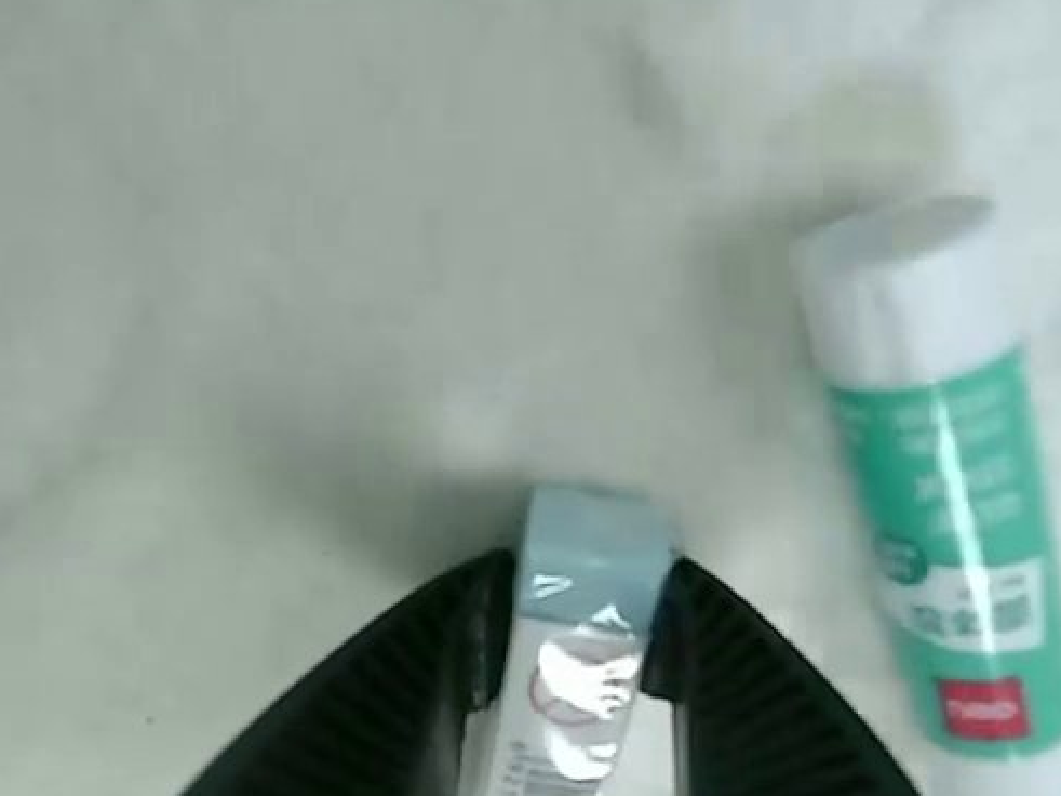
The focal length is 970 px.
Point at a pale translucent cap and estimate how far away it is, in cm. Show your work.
Position in the image: (906, 308)
Opposite edges: (804, 315), (994, 276)
Size in the image = √((994 - 804)² + (315 - 276)²) = 194 px
True size ≈ 2.1 cm
Depth = focal length × true size / size in the image = 970 × 2.1 / 194 = 10.5 cm
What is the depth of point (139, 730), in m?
0.141
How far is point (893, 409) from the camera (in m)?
0.114
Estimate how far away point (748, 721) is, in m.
0.101
